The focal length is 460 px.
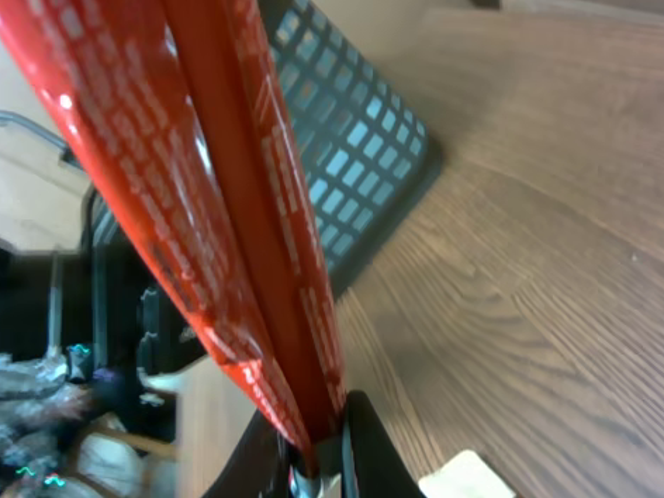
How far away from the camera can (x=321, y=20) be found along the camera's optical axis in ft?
1.383

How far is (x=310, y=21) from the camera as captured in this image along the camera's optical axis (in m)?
0.410

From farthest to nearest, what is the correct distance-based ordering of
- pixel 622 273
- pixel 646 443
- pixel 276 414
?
pixel 622 273 → pixel 646 443 → pixel 276 414

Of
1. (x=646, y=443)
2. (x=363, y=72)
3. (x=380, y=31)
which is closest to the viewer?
(x=646, y=443)

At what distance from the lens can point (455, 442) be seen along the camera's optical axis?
1.160ft

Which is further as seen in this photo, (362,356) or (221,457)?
(221,457)

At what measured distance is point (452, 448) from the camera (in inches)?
13.88

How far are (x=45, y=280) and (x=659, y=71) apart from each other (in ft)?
1.508

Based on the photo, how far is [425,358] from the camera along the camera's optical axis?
0.416 m

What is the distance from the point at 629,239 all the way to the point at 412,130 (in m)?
0.250

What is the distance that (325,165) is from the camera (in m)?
0.464

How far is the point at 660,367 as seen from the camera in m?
0.272

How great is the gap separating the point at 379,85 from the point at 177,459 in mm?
619

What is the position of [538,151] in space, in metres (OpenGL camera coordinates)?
(0.193, 0.092, -0.429)

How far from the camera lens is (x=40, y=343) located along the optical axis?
0.225 m

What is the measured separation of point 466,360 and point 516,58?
352 millimetres

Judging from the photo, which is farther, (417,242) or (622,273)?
(417,242)

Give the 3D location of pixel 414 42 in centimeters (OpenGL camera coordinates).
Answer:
(13.5, 33.9, -74.9)

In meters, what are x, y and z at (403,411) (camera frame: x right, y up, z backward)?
(0.063, -0.145, -0.407)

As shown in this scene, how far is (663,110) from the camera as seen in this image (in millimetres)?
348

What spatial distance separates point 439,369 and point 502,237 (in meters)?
0.131

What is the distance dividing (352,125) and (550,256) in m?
0.220

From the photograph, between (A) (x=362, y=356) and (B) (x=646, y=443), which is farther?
(A) (x=362, y=356)
